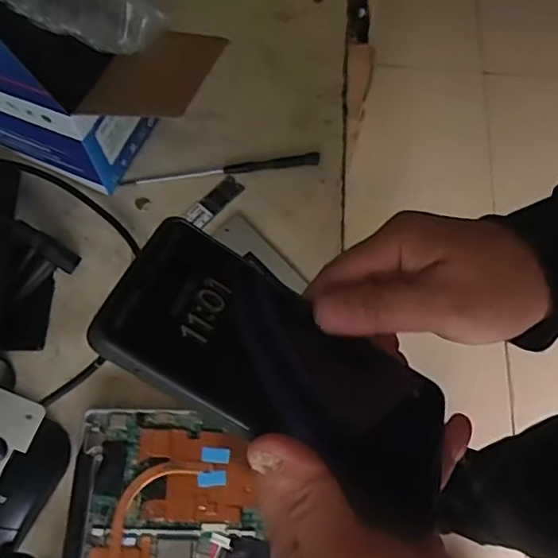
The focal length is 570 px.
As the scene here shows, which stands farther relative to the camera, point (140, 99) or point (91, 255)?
point (91, 255)

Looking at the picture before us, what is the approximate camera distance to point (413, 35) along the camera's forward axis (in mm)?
1546

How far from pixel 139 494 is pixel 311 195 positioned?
0.295m

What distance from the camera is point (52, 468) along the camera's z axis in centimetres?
42.2

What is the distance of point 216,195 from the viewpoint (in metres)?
0.529

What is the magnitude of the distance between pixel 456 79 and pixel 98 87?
1369 mm

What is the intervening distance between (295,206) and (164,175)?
0.126 metres

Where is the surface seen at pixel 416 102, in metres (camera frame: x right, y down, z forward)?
(0.383, -0.489, 1.589)

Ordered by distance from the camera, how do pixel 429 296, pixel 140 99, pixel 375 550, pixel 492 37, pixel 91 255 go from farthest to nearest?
1. pixel 492 37
2. pixel 91 255
3. pixel 140 99
4. pixel 429 296
5. pixel 375 550

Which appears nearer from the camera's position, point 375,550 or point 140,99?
point 375,550

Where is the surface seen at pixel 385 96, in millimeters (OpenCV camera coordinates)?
(297, -508, 1591)

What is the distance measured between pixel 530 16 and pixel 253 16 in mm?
1189

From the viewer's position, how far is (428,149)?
1.625m

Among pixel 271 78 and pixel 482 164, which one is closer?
pixel 271 78

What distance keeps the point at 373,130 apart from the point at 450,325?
1454 millimetres

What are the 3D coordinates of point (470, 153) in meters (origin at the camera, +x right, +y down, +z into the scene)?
(0.545, -0.357, 1.631)

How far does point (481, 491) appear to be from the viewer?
752mm

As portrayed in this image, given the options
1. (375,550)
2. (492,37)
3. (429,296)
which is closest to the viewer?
(375,550)

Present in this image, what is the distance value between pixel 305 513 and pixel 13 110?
384 millimetres

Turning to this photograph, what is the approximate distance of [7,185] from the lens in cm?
47.6

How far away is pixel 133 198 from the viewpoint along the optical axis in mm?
525

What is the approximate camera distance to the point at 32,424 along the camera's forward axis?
389mm

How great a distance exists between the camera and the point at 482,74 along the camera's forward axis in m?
1.551
